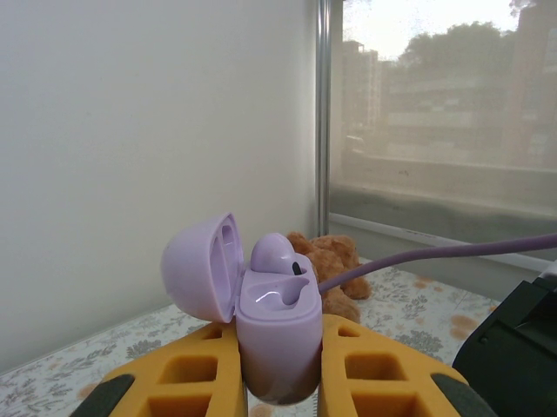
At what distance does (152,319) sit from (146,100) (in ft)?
1.390

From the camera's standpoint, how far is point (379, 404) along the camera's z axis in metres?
0.061

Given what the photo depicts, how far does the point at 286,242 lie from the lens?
107mm

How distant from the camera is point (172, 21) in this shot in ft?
2.170

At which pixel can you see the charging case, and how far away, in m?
(277, 334), 0.075 m

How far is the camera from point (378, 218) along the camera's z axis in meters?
0.981

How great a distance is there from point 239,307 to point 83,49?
0.647 meters

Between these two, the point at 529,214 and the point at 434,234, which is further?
the point at 434,234

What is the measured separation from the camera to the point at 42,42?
53.1 centimetres

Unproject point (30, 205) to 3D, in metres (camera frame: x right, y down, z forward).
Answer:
(-0.404, -0.005, 0.560)

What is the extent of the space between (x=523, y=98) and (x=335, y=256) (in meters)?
0.496

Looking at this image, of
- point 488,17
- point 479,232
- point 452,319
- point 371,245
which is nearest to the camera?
point 452,319

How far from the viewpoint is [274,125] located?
89.6cm

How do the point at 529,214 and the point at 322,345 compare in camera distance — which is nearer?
the point at 322,345

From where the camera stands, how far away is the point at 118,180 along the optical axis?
0.651m

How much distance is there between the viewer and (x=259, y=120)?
860 mm

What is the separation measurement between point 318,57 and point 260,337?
38.07 inches

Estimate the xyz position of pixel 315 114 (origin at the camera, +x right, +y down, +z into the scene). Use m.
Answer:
(0.117, -0.272, 0.983)
